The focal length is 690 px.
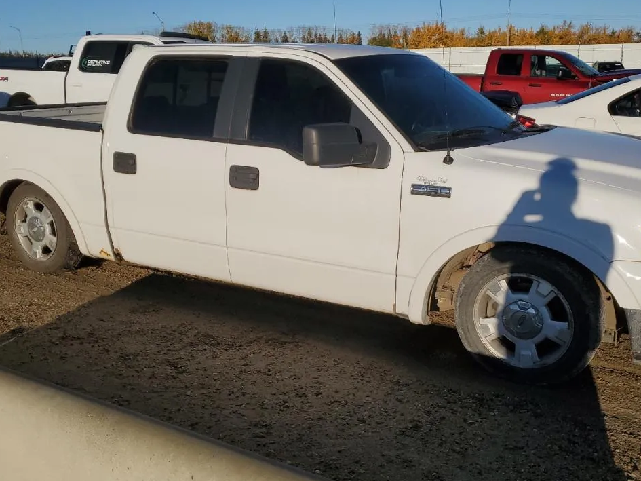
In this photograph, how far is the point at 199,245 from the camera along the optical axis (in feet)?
15.6

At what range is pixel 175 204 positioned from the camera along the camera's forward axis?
4791mm

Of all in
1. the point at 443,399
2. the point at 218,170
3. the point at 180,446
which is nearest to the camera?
the point at 180,446

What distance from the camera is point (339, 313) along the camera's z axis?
5203mm

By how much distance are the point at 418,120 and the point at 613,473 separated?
7.40 feet

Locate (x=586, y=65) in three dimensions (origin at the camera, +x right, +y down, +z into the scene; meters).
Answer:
(5.69, -3.75, 14.65)

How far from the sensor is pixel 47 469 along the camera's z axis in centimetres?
255

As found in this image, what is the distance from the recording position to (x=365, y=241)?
4123 millimetres

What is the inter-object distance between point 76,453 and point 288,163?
2.31m

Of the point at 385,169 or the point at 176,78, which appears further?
the point at 176,78

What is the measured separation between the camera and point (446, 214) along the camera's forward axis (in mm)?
3860

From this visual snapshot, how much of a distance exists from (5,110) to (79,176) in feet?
7.17

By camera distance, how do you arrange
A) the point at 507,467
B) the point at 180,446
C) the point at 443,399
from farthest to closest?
1. the point at 443,399
2. the point at 507,467
3. the point at 180,446

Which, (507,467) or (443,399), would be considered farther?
(443,399)

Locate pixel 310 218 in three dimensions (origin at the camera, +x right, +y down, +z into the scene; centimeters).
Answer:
(-6, -13, 427)

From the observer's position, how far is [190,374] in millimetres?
4223

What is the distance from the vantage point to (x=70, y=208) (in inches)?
212

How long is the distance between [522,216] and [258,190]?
5.45 feet

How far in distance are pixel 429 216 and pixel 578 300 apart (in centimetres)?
92

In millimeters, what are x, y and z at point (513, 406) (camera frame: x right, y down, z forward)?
(1055, 902, 3765)

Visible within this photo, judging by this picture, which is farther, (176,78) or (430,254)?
(176,78)

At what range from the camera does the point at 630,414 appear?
3.67 metres

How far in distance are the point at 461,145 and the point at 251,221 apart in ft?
4.64
